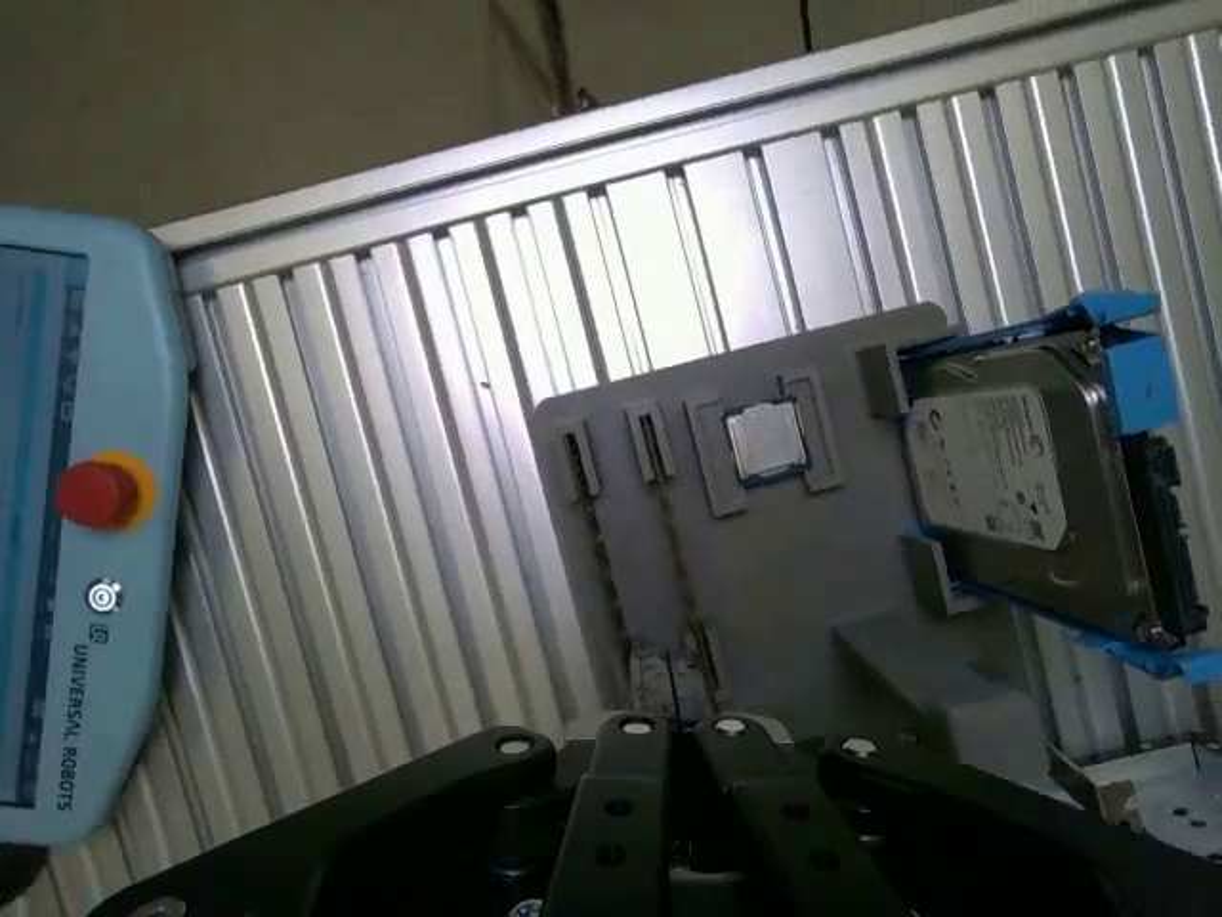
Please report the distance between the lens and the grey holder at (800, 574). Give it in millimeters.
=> 371mm
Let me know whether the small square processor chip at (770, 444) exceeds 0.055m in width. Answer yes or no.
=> No
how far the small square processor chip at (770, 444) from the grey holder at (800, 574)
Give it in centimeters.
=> 6.8cm
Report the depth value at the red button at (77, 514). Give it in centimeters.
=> 32.4cm
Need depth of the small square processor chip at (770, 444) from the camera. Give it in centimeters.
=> 35.7cm
